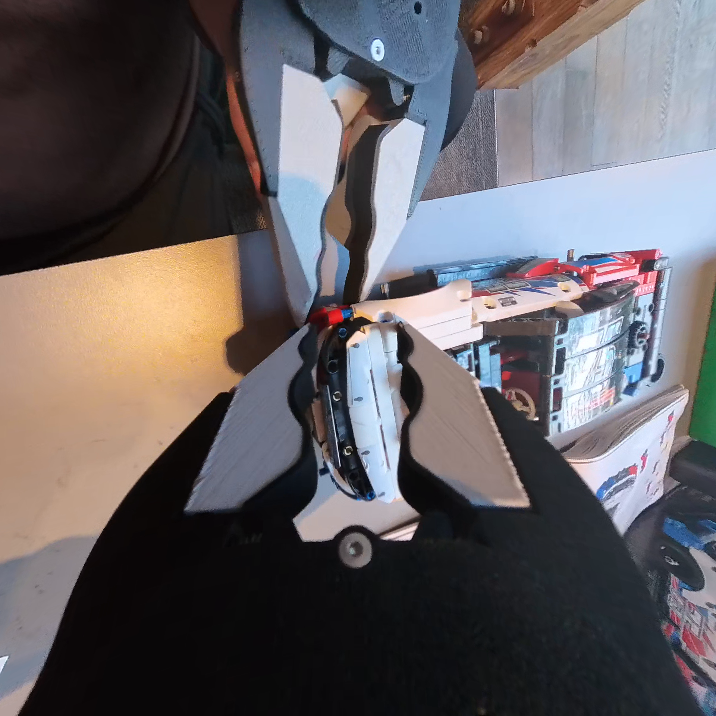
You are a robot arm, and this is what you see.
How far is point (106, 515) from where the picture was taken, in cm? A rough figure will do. 18 cm
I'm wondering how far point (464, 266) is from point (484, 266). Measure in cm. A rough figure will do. 2 cm
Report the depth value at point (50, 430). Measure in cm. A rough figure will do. 16 cm
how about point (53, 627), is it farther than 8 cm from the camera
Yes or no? Yes
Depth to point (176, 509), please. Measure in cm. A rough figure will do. 6 cm
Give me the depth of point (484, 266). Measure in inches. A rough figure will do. 8 in
